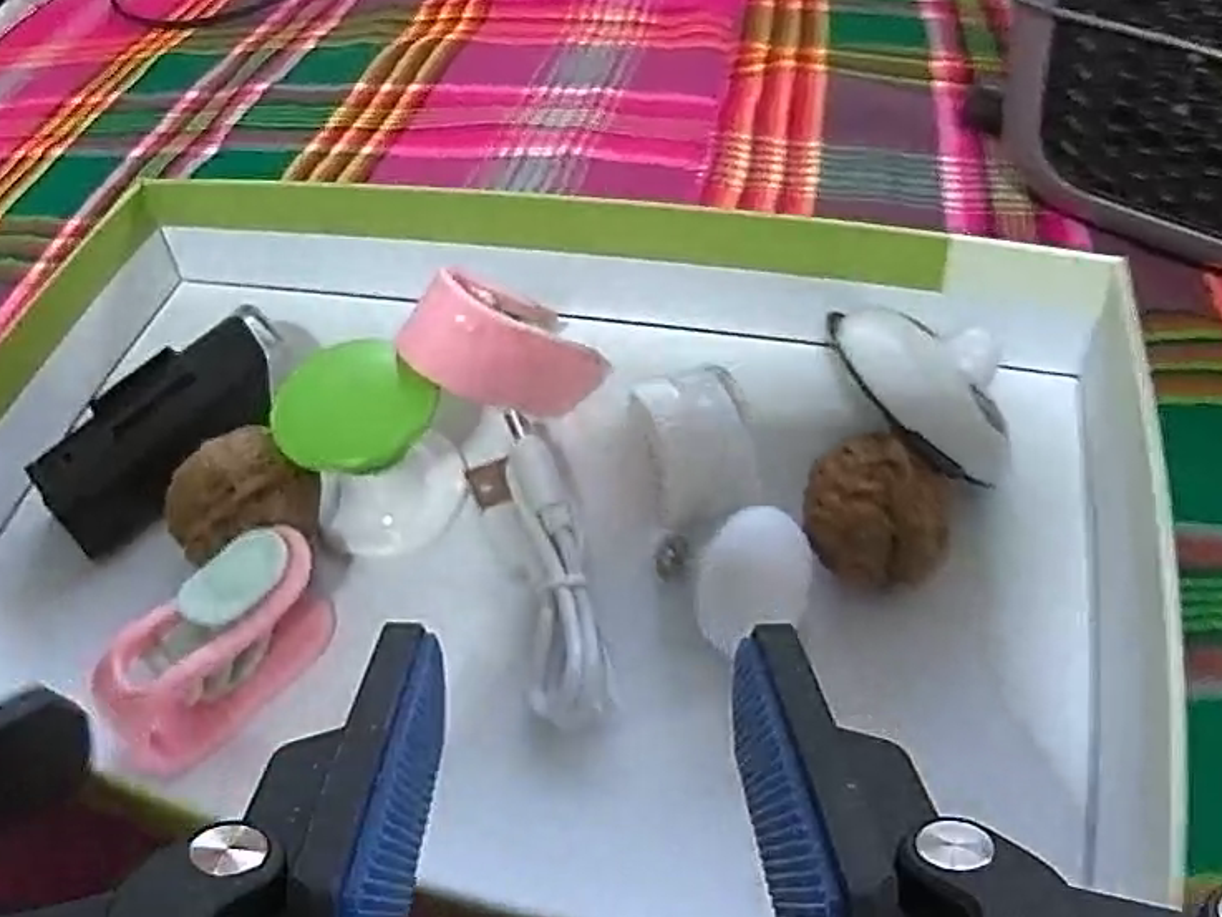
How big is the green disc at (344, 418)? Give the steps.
True size ≈ 2.8 cm
Endpoints: (301, 468), (399, 357)
Apparent size = √((399 − 301)² + (468 − 357)²) = 148 px
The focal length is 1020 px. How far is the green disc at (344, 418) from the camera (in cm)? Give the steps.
Depth = focal length × true size / apparent size = 1020 × 2.8 / 148 = 19.3 cm
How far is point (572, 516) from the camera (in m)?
0.199
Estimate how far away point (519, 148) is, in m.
0.296
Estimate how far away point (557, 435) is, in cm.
21.6
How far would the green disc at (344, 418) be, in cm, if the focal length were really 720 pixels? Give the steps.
Depth = focal length × true size / apparent size = 720 × 2.8 / 148 = 13.6 cm
